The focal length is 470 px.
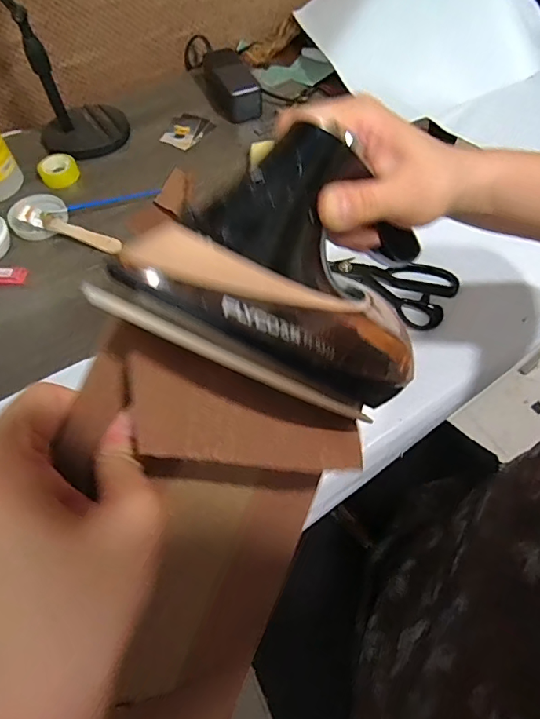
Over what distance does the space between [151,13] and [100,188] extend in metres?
0.320

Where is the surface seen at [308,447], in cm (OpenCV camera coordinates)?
(2.2, 4.9, 26.4)

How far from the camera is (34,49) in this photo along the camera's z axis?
59.4 cm

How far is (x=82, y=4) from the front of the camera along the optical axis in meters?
0.678

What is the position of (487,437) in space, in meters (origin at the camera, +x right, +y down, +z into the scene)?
(0.575, 0.205, 1.218)

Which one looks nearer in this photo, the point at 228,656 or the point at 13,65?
the point at 228,656

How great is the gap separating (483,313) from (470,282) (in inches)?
1.68

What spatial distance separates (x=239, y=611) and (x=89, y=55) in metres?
0.815

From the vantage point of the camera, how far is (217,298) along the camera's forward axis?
0.626 ft

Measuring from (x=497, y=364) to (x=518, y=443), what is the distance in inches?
33.15

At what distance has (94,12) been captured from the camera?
693 millimetres

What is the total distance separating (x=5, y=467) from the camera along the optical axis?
0.157 meters

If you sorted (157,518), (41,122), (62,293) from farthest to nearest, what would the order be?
(41,122) > (62,293) > (157,518)

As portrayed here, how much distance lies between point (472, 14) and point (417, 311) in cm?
58.4

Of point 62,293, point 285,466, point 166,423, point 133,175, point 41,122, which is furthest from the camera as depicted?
point 41,122

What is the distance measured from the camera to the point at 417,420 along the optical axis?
1.581 feet

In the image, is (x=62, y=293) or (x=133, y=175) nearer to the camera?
(x=62, y=293)

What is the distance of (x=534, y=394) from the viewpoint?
125.3cm

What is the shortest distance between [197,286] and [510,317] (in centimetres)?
46.0

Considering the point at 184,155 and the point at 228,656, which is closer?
the point at 228,656

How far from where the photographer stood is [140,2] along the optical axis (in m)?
0.711

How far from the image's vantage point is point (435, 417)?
0.487 meters

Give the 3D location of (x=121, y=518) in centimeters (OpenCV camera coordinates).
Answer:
(-5.3, 5.6, 17.0)
